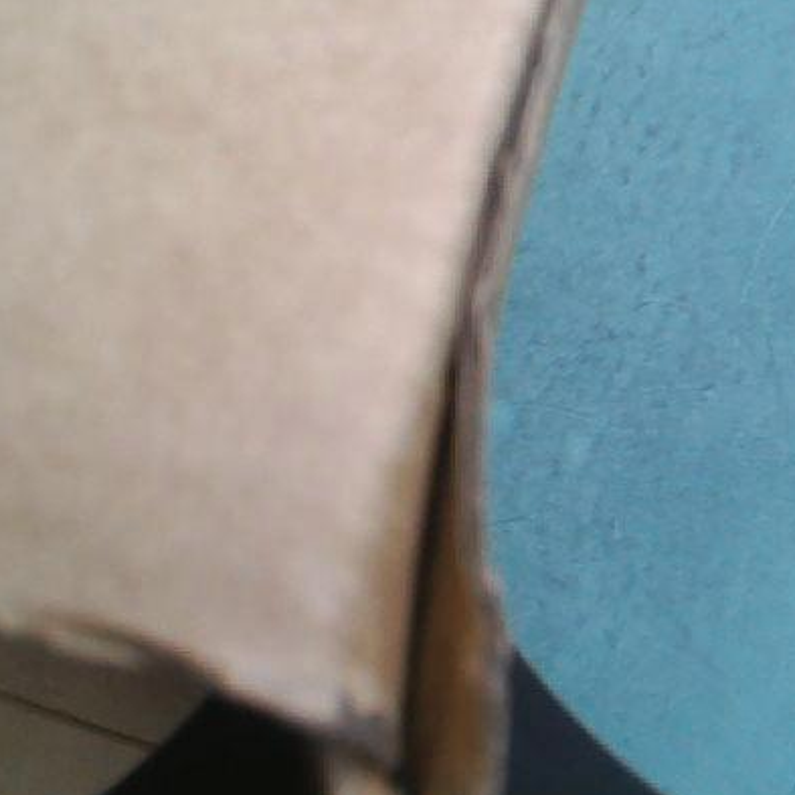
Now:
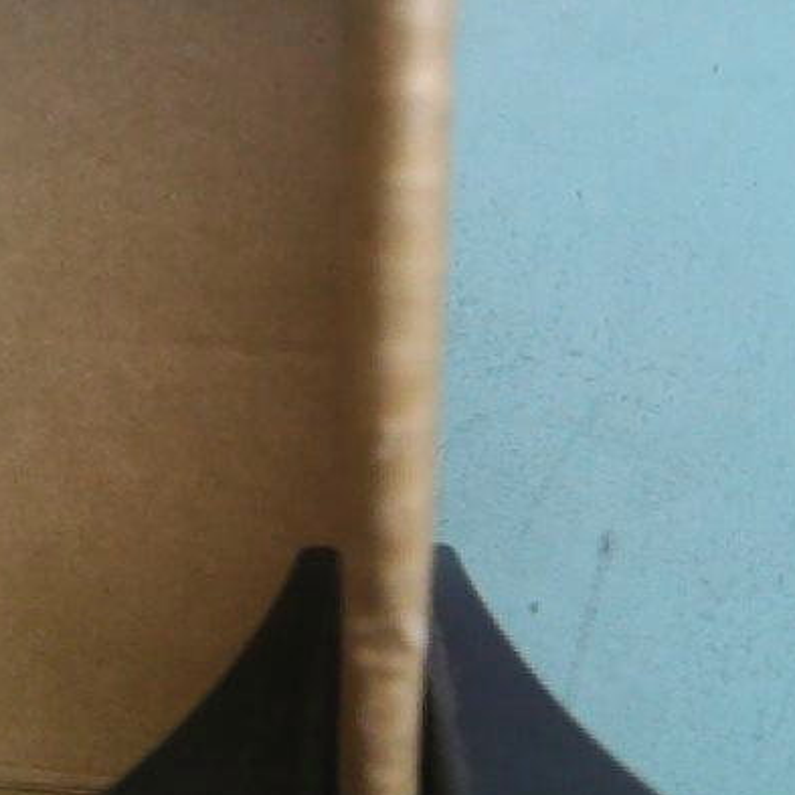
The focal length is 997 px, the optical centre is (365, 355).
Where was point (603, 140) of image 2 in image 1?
out of view
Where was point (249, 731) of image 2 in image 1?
on the gripper
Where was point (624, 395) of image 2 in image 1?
out of view
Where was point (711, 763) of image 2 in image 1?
out of view
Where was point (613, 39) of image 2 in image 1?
out of view
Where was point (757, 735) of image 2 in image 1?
out of view
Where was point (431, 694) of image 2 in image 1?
on the gripper
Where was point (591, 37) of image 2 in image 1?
out of view
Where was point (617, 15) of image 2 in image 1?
out of view
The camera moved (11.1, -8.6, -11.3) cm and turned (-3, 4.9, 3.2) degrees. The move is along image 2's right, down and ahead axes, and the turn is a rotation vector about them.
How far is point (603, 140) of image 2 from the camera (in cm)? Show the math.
Same point in image 1: out of view, so can't triangulate
Depth by eye ≈ 43.1 cm
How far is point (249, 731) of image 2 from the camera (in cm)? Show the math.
Same point in image 1: it moves with the camera, so can't triangulate
Depth by eye ≈ 7.9 cm
